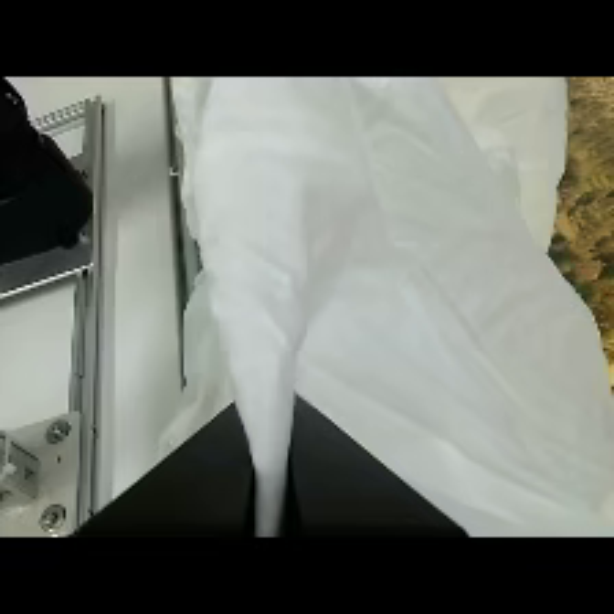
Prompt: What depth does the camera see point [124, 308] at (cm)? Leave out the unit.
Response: 60.6

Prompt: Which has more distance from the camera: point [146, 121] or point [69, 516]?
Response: point [146, 121]

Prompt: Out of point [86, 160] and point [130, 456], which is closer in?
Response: point [130, 456]

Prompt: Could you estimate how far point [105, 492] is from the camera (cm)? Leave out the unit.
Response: 49.9

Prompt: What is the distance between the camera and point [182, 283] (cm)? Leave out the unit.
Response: 60.3

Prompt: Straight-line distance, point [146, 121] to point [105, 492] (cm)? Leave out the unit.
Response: 48.5

